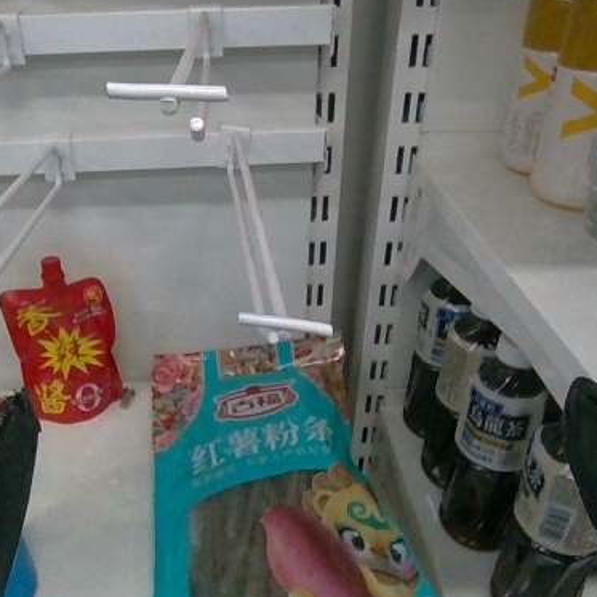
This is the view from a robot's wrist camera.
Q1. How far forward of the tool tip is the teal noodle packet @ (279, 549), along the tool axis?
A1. 0.214 m

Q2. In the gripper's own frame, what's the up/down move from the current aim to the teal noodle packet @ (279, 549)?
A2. Down 0.324 m

